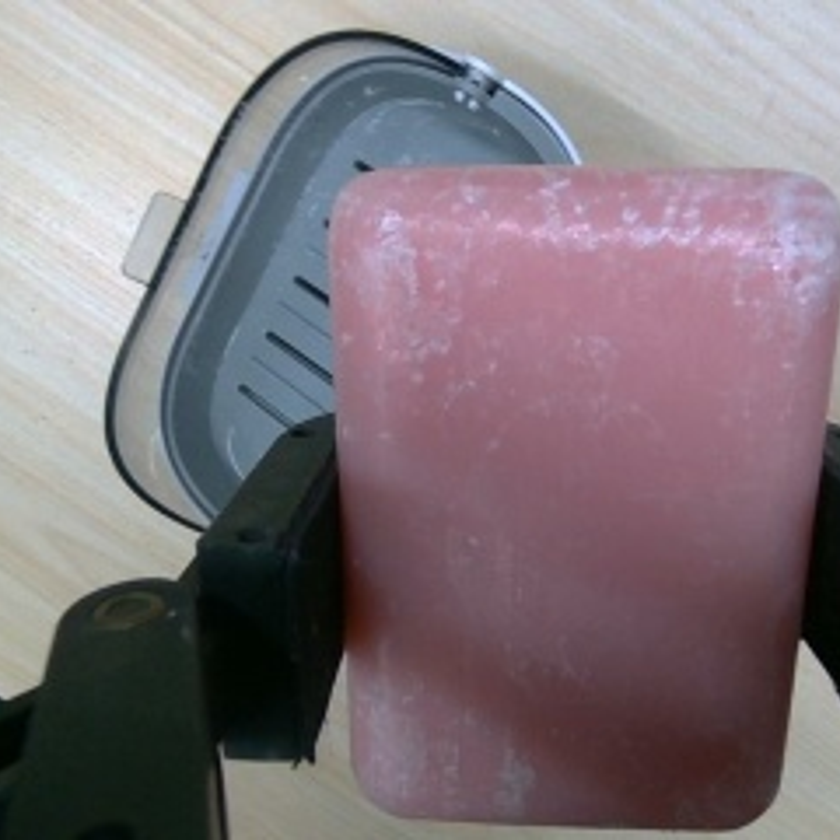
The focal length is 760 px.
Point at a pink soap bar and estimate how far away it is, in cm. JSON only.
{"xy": [586, 309], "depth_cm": 7.3}
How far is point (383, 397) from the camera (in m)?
0.077
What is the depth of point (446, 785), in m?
0.088
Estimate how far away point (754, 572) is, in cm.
7.9
